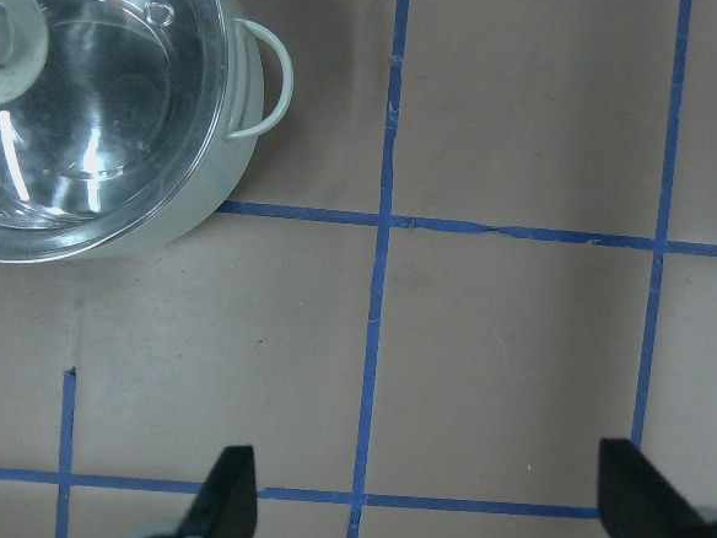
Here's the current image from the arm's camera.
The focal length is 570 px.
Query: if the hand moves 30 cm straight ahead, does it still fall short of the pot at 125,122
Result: No.
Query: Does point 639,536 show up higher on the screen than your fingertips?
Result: No.
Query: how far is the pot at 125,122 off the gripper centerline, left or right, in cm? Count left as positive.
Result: 19.4
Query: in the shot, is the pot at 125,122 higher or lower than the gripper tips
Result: Higher.
